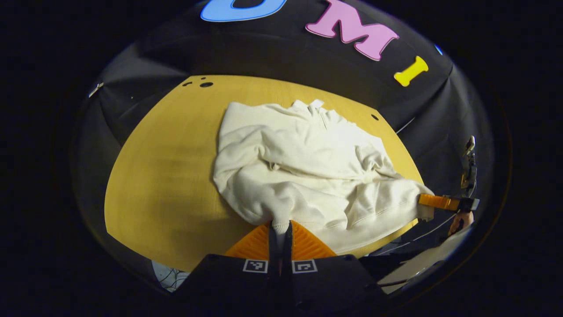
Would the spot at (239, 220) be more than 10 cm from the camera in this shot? yes
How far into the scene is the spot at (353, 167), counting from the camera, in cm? about 29.4 cm
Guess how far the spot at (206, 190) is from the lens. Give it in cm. about 21.6 cm
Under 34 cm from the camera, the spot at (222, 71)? no
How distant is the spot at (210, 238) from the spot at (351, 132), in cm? about 47.5 cm
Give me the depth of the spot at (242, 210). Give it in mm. about 172 mm
